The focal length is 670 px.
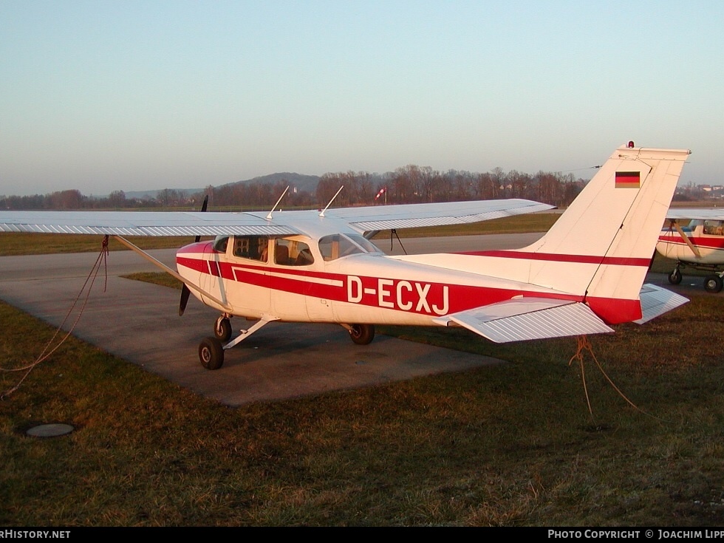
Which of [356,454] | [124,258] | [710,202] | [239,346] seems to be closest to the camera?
[356,454]

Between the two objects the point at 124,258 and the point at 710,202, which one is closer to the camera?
the point at 124,258

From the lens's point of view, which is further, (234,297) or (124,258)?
(124,258)

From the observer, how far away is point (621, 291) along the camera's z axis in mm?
6743

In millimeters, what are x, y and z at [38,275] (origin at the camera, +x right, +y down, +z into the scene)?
(-10579, 121, 21730)

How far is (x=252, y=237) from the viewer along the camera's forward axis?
10002 mm

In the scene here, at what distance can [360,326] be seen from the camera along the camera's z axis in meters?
10.8

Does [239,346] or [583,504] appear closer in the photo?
[583,504]

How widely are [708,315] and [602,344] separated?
13.0ft

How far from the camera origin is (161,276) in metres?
20.7

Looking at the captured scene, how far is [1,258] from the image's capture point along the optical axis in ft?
93.2

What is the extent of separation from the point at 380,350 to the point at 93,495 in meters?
5.99

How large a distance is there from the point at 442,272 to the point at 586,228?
1673 millimetres

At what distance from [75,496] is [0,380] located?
14.7 ft

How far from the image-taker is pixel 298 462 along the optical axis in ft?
19.2

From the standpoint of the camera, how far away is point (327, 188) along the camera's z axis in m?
33.2

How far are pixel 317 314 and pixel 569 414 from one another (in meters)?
3.58

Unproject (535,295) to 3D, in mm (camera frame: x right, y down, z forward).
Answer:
(1843, 250, 7069)

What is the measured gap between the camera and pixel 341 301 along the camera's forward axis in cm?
878

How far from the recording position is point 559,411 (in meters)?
7.26

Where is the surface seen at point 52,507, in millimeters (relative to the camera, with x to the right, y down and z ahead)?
(-2249, 1714, 4840)

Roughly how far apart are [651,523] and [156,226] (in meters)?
6.90

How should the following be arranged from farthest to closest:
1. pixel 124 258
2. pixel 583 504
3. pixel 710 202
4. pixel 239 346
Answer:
pixel 710 202 > pixel 124 258 > pixel 239 346 > pixel 583 504
